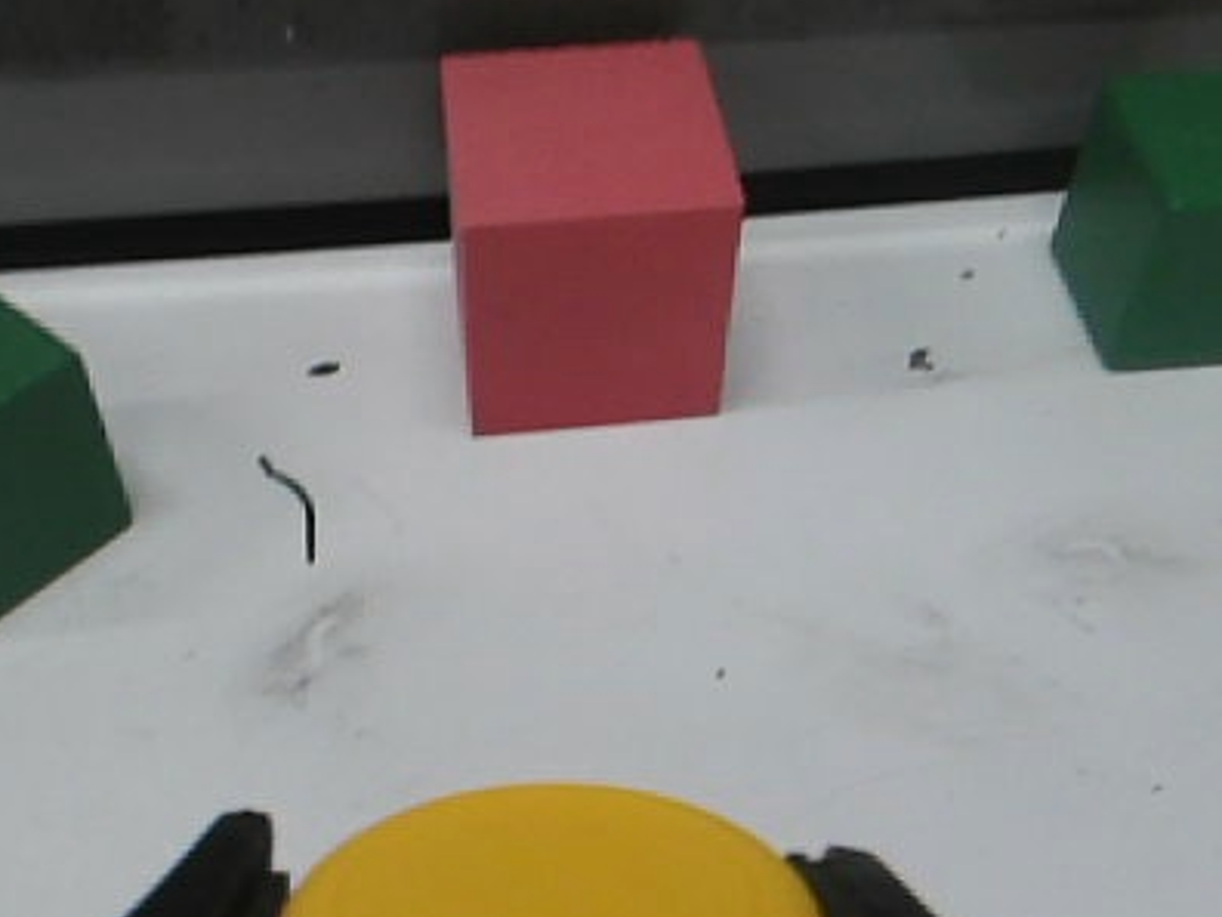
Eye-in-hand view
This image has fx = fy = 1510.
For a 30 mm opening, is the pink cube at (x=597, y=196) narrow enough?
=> nope
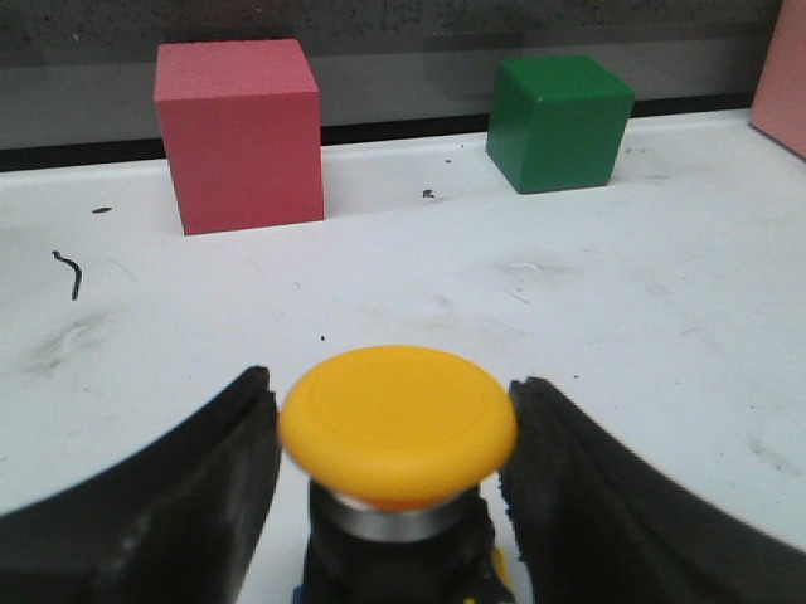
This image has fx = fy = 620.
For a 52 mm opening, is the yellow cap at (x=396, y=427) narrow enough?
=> yep
